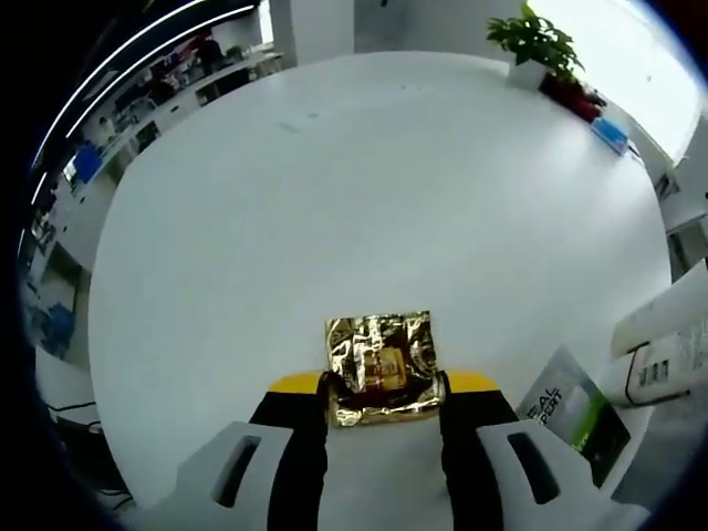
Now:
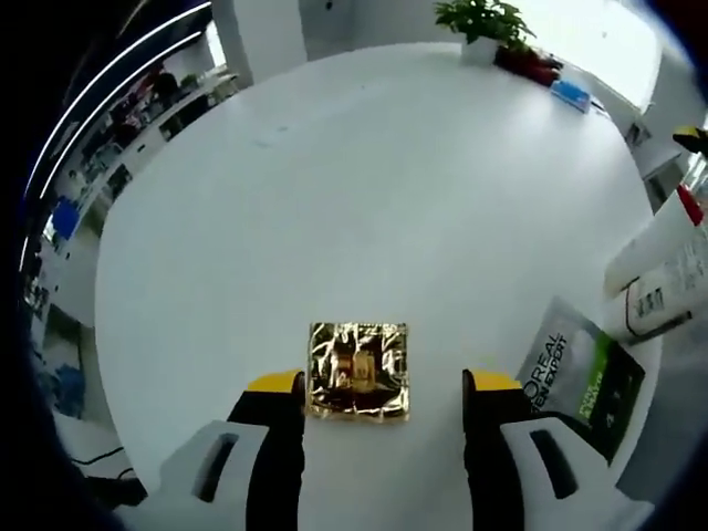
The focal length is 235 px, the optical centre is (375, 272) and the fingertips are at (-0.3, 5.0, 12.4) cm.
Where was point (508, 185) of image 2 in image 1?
[536, 218]
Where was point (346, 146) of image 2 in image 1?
[378, 145]
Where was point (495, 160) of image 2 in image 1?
[527, 189]
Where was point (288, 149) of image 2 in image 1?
[317, 138]
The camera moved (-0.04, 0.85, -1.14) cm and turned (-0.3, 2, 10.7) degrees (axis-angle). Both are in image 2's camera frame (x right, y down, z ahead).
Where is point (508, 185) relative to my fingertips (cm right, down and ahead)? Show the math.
Same point in image 1: (536, 218)
Lens distortion: too large to triangulate
Depth by eye ≈ 19.7 cm
Right of the camera ≈ 13.4 cm
Down from the camera ≈ -8.7 cm
Offset = (right, down, depth) − fingertips = (13.4, -8.7, 19.7) − (-0.3, 5.0, 12.4) = (13.7, -13.7, 7.3) cm
Between the fingers? no
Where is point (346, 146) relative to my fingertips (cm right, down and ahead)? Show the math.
Same point in image 1: (378, 145)
Lens distortion: too large to triangulate
Depth by eye ≈ 24.1 cm
Right of the camera ≈ -3.3 cm
Down from the camera ≈ -14.5 cm
Offset = (right, down, depth) − fingertips = (-3.3, -14.5, 24.1) − (-0.3, 5.0, 12.4) = (-3.0, -19.5, 11.7) cm
Between the fingers? no
